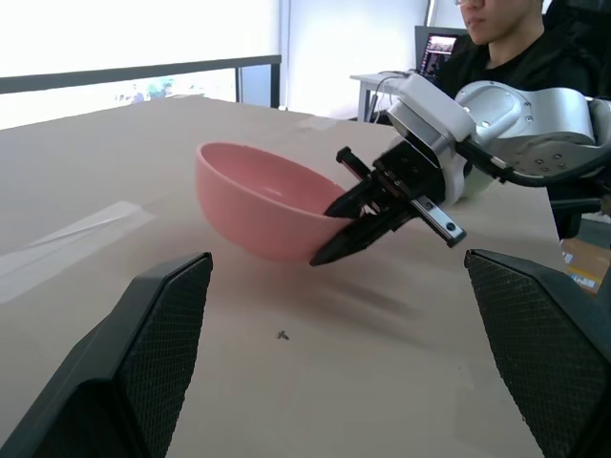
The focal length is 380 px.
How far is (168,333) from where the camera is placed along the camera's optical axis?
7.3 cm

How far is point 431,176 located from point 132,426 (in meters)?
0.226

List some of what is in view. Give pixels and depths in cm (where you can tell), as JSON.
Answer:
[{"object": "monitor", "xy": [442, 43]}, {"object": "pink bowl", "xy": [258, 196]}, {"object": "seated person", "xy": [506, 43], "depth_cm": 89.9}]

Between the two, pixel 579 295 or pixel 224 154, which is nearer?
pixel 579 295

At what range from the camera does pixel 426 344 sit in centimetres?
25.0

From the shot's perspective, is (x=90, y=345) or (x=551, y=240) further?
(x=551, y=240)

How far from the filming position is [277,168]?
359 mm

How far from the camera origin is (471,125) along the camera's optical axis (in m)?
0.225

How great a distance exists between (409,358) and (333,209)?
4.50 inches

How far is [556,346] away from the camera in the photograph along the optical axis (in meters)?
0.066

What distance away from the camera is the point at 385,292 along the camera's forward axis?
29.3 centimetres

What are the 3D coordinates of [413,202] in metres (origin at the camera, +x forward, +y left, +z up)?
(0.254, -0.073, 0.020)

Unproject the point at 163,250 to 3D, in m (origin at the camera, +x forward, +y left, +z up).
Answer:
(0.331, 0.124, -0.016)

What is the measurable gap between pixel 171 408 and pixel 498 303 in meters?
0.075

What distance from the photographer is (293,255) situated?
0.902 feet

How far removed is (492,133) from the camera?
270mm

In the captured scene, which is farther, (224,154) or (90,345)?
(224,154)
